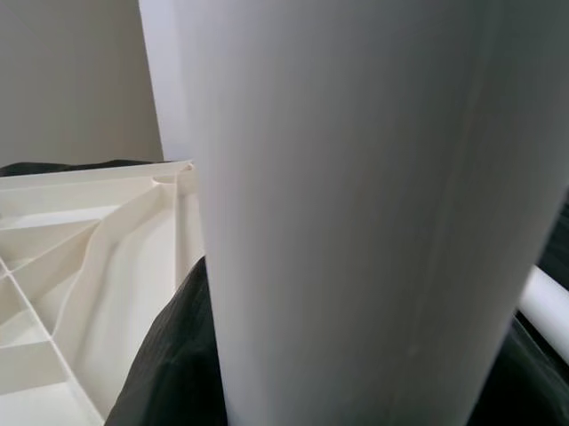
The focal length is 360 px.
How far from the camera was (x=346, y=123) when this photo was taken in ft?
0.139

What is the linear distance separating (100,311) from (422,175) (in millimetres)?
293

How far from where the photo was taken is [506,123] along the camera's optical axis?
4.2 centimetres

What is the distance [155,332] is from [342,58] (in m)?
0.054

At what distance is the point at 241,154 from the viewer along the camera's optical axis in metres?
0.049

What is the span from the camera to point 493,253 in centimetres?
5.0

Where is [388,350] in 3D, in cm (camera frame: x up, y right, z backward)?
(-2.1, 1.6, -5.4)

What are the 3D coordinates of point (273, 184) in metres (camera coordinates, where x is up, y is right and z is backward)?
(0.003, -0.001, -0.048)

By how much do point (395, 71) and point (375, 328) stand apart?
0.116 feet

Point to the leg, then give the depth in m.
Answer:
(356,214), 0.046 m

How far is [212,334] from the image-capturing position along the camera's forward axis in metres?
0.063

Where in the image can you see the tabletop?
[72,267]

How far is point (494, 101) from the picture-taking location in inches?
1.62

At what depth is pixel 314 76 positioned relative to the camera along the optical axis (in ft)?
0.137

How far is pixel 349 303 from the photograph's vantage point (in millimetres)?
51
